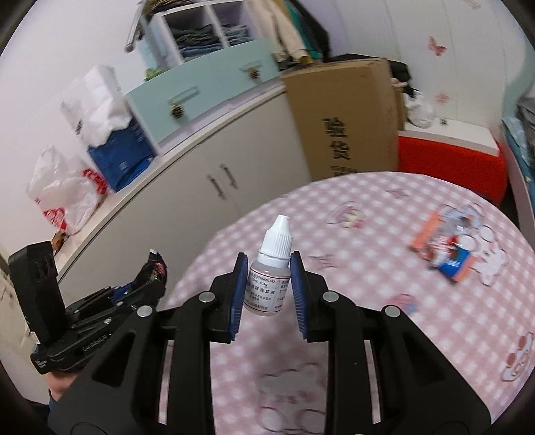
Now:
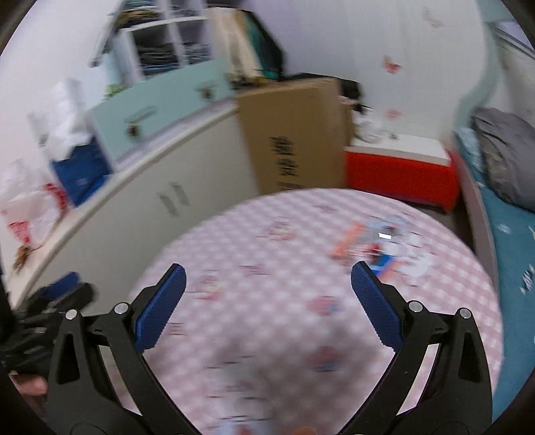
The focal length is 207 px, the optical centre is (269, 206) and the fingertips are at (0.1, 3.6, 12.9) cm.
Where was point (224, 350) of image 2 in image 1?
[283, 356]
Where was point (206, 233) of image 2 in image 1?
[265, 218]
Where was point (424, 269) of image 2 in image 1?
[497, 268]
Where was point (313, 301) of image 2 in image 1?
[392, 300]
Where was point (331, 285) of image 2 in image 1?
[409, 282]
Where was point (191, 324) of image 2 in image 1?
[247, 324]
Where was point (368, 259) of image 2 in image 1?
[447, 253]
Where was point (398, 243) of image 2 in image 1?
[473, 236]
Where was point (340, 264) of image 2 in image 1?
[419, 258]
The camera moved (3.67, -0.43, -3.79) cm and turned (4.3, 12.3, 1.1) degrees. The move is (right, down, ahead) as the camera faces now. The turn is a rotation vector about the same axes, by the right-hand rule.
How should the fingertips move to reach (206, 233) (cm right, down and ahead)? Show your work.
In image 1: (265, 218)
Lens distortion: too large to triangulate
Depth ~ 36.9 cm
Right of the camera ~ -11.5 cm
Down from the camera ~ 4.9 cm
Offset = (right, down, depth) - fingertips = (-11.5, 4.9, 36.9) - (0.1, 3.6, 12.9) = (-11.6, 1.3, 24.0) cm
Between the fingers? no
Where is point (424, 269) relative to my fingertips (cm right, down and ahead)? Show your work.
In image 1: (497, 268)
Lens distortion: too large to triangulate
Depth ~ 20.7 cm
Right of the camera ~ 20.7 cm
Down from the camera ~ 8.4 cm
Offset = (right, down, depth) - fingertips = (20.7, 8.4, 20.7) - (0.1, 3.6, 12.9) = (20.6, 4.8, 7.8) cm
Between the fingers? no
